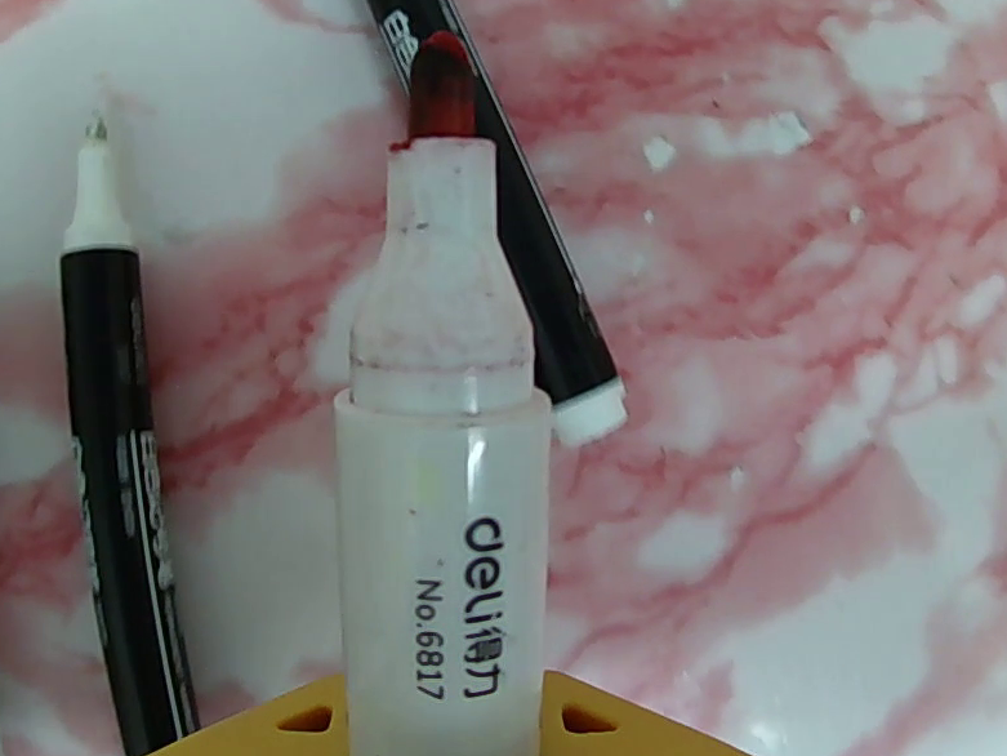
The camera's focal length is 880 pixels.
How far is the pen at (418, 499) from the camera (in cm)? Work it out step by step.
True span ≈ 1.5 cm
Opposite edges: (337, 499), (548, 499)
Apparent span = 548 − 337 = 211 px
Depth = focal length × true span ÷ apparent span = 880 × 1.5 ÷ 211 = 6.3 cm
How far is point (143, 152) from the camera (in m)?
0.156
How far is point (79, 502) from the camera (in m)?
0.145
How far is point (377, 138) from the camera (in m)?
0.161
